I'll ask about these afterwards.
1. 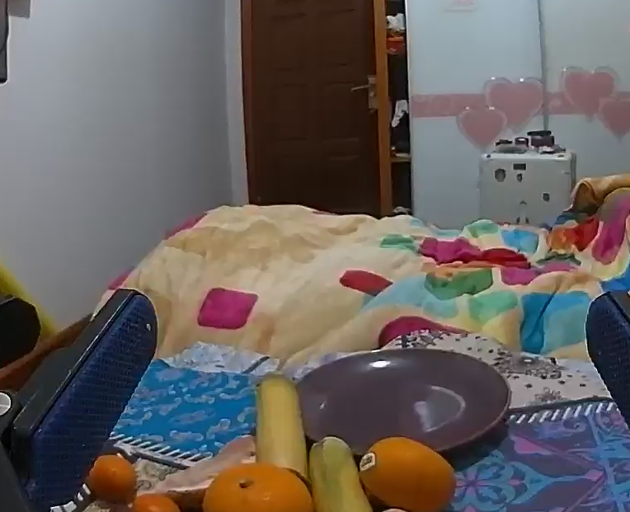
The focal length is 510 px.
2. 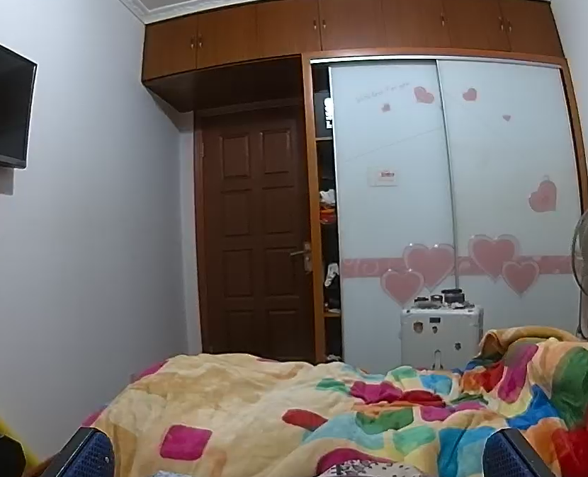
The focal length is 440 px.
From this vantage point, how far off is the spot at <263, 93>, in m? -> 2.886
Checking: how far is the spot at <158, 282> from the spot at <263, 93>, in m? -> 1.431
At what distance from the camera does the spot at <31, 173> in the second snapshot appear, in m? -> 1.551
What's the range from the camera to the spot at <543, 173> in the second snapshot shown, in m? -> 2.110
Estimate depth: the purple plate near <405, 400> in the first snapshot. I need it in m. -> 0.461
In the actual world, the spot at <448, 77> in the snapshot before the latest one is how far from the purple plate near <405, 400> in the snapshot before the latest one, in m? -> 1.943
